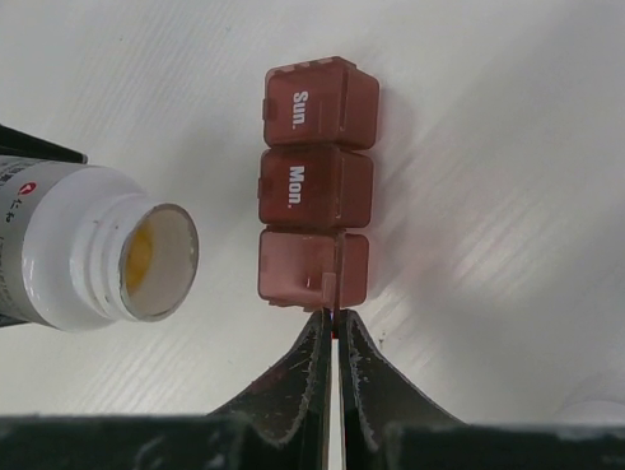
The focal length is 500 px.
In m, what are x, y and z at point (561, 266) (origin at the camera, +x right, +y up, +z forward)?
(0.080, -0.010, 0.153)

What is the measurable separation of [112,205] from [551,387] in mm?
144

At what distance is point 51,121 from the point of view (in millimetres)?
281

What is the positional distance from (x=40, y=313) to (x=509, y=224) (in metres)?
0.14

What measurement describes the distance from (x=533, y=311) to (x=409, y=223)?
0.05 m

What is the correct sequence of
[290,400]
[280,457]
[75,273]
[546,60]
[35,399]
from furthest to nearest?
[35,399], [546,60], [75,273], [290,400], [280,457]

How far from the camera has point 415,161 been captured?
0.18m

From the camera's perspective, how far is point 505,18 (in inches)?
6.43

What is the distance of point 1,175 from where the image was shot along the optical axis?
145 millimetres

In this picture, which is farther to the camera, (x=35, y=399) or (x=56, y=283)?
(x=35, y=399)

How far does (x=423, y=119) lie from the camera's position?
0.581ft

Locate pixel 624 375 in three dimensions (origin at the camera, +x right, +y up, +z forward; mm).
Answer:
(96, -43, 144)

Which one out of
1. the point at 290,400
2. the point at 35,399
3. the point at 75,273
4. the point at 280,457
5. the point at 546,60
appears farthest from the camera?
the point at 35,399

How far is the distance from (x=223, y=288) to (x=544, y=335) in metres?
0.13

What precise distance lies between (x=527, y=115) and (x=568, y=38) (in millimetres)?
26

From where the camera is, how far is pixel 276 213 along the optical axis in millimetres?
177

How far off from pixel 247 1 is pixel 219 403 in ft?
0.57

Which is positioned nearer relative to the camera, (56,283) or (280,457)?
(280,457)

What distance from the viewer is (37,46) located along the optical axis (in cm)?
28.7

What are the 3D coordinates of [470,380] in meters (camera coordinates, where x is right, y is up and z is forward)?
(0.055, -0.050, 0.167)

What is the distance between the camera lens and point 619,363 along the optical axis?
14.5 cm

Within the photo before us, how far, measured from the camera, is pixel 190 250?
15.7 centimetres
